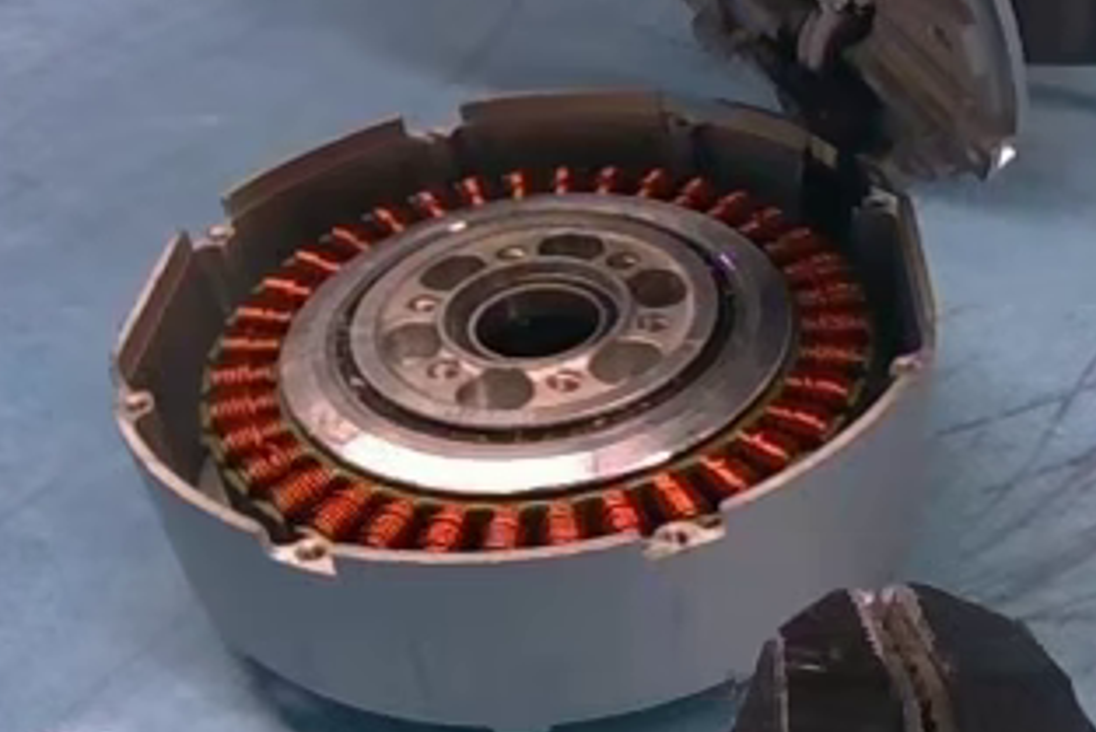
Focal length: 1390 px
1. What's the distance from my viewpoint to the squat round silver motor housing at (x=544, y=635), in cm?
The depth is 13.3 cm.
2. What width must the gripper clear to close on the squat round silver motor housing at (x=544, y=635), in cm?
Around 8.5 cm, I'd say.
